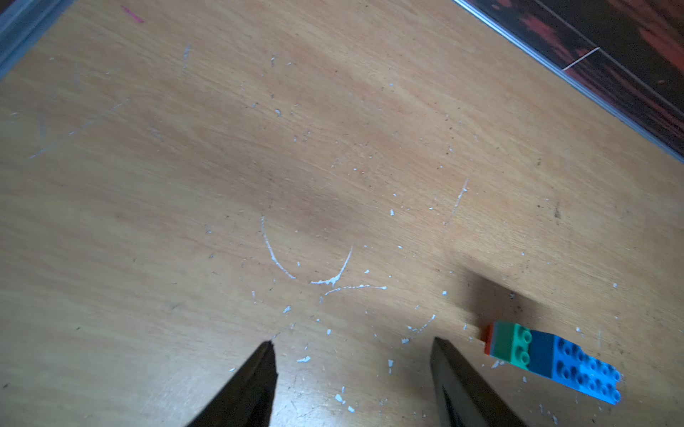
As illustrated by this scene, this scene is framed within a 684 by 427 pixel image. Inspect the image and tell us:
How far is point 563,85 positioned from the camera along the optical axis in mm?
437

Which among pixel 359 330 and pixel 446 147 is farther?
pixel 446 147

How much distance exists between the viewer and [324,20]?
30.6 centimetres

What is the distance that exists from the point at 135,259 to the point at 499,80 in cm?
52.0

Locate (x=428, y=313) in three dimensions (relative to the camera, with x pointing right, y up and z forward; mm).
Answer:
(91, -103, 271)

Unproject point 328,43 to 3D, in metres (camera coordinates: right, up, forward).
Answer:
(-0.026, 0.203, 0.301)

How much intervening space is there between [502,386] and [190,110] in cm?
44.5

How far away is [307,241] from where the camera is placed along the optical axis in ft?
0.812

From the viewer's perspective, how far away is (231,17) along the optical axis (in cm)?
26.9

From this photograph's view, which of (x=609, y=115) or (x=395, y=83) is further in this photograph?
(x=609, y=115)

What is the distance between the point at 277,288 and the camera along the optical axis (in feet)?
0.759

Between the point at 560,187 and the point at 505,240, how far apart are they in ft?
0.501

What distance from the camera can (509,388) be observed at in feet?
0.930

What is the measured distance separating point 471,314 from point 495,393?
261 mm

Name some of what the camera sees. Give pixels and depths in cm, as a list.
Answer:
- blue lego brick [551, 360]: 20.7 cm

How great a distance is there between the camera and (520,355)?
0.738 feet

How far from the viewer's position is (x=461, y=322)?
0.922 feet
